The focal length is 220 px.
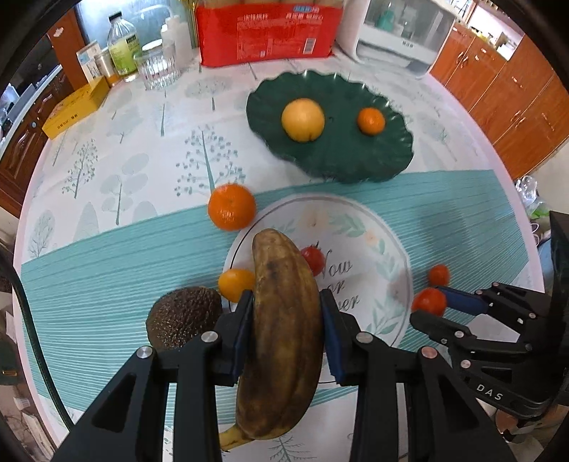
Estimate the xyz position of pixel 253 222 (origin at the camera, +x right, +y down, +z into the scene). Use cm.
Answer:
(-3.2, -0.9, 22.5)

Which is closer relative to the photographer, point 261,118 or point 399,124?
point 261,118

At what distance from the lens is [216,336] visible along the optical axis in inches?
2.83

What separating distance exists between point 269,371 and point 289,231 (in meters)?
0.159

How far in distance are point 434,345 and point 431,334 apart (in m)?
0.106

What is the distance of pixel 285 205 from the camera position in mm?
235

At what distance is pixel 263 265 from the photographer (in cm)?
11.6

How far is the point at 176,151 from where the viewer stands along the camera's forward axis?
252 millimetres

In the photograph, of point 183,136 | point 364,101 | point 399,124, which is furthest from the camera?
point 364,101

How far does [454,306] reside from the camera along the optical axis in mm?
146

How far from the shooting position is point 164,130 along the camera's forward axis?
26.6cm

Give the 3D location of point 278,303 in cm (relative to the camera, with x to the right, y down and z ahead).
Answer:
(-0.3, 3.2, 9.4)

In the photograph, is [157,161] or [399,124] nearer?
[157,161]

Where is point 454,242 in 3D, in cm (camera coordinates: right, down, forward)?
(23.8, 1.3, 24.2)

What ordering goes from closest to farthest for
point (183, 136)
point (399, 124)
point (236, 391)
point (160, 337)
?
point (160, 337)
point (236, 391)
point (183, 136)
point (399, 124)

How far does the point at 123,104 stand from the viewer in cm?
29.3

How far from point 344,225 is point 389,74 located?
0.463m

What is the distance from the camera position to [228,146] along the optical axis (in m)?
0.260

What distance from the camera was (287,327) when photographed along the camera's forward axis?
8.7 centimetres

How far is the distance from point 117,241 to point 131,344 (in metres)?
0.118

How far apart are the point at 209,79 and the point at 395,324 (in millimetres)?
476

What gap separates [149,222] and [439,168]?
0.428 metres
